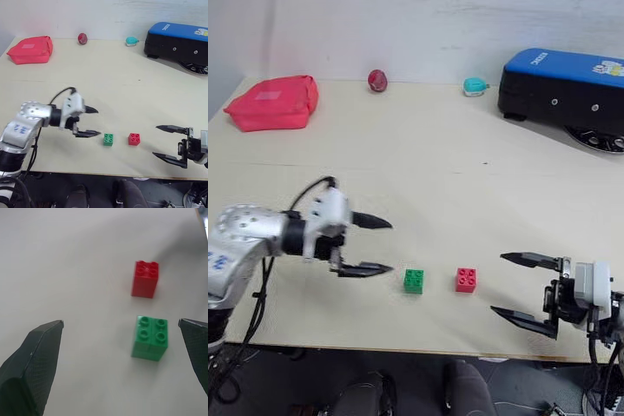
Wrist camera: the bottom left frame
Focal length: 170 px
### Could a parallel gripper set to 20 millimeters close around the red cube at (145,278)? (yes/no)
No

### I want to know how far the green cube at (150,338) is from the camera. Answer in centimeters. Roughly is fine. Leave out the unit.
17

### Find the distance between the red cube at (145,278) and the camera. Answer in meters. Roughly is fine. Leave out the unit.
0.22

